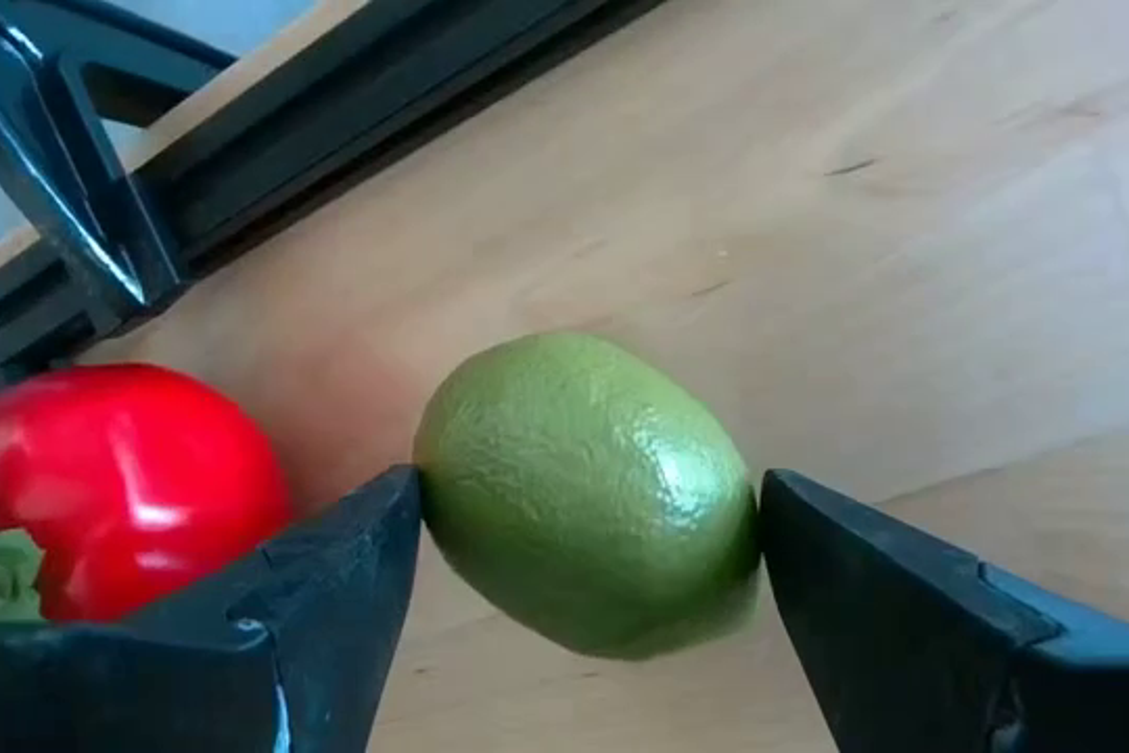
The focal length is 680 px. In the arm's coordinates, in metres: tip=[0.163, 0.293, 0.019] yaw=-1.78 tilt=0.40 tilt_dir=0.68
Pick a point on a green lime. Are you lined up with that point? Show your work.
Green lime: pixel (586, 492)
Where the gripper would land: (574, 501)
Offset right in the picture ≈ 0.004 m
Offset up in the picture ≈ 0.004 m
Picture right, in the arm's axes = (cos(yaw), sin(yaw)) = (cos(-1.78), sin(-1.78)) = (-0.208, -0.978)
Picture up, in the arm's axes = (-sin(yaw), cos(yaw)) = (0.978, -0.208)
Move = offset right * picture right + offset up * picture up = 0.004 * (-0.208, -0.978) + 0.004 * (0.978, -0.208) = (0.003, -0.005) m
New position = tip + move = (0.163, 0.293) + (0.003, -0.005) = (0.166, 0.288) m
Length of the move = sqrt(0.003^2 + (-0.005)^2) = 0.006 m
Lined up (within 0.02 m)? 0.006 < 0.02, so yes
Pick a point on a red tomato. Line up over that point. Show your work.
Red tomato: pixel (78, 492)
Where the gripper would land: (574, 501)
Offset right in the picture ≈ -0.078 m
Offset up in the picture ≈ 0.001 m
Picture right, in the arm's axes = (cos(yaw), sin(yaw)) = (cos(-1.78), sin(-1.78)) = (-0.208, -0.978)
Picture up, in the arm's axes = (-sin(yaw), cos(yaw)) = (0.978, -0.208)
Move = offset right * picture right + offset up * picture up = -0.078 * (-0.208, -0.978) + 0.001 * (0.978, -0.208) = (0.017, 0.076) m
New position = tip + move = (0.163, 0.293) + (0.017, 0.076) = (0.180, 0.369) m
Length of the move = sqrt(0.017^2 + 0.076^2) = 0.078 m
Lined up before the move (within 0.02 m)? 0.078 >= 0.02, so no
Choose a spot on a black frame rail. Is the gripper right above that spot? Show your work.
Black frame rail: pixel (360, 137)
Where the gripper would land: (574, 501)
Offset right in the picture ≈ -0.045 m
Offset up in the picture ≈ 0.064 m
Picture right, in the arm's axes = (cos(yaw), sin(yaw)) = (cos(-1.78), sin(-1.78)) = (-0.208, -0.978)
Picture up, in the arm's axes = (-sin(yaw), cos(yaw)) = (0.978, -0.208)
Move = offset right * picture right + offset up * picture up = -0.045 * (-0.208, -0.978) + 0.064 * (0.978, -0.208) = (0.072, 0.031) m
New position = tip + move = (0.163, 0.293) + (0.072, 0.031) = (0.235, 0.324) m
Length of the move = sqrt(0.072^2 + 0.031^2) = 0.078 m
Lined up (within 0.02 m)? 0.078 >= 0.02, so no
